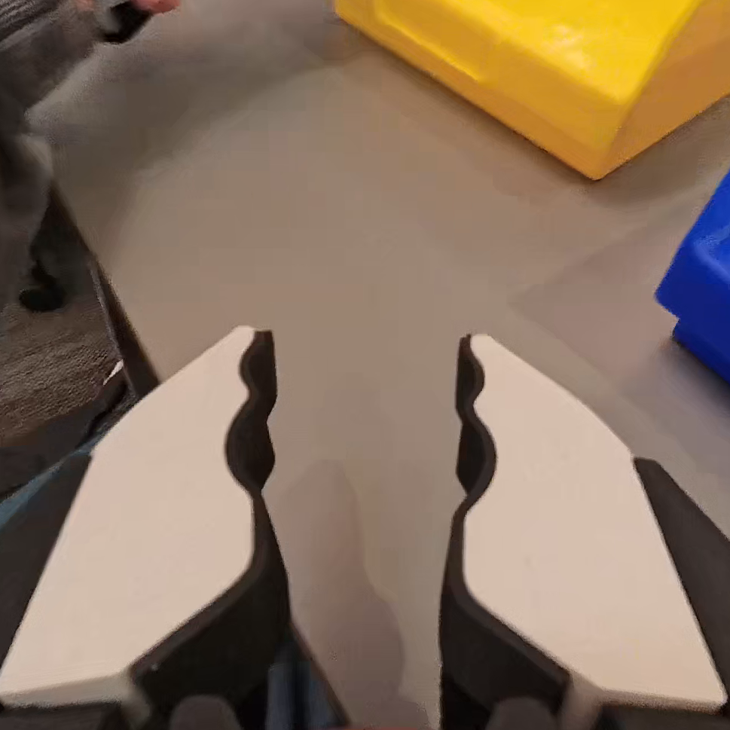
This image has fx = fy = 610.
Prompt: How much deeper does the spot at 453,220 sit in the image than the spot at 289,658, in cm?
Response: 9.8 cm

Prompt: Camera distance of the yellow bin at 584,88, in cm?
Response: 24.0 cm

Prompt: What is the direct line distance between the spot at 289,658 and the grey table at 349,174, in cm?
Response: 20.0 cm

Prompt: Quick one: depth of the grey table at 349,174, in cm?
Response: 27.6 cm

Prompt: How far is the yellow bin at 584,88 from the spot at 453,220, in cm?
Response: 7.0 cm

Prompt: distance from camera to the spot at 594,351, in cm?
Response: 22.5 cm

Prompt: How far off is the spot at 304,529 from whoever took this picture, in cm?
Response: 18.1 cm

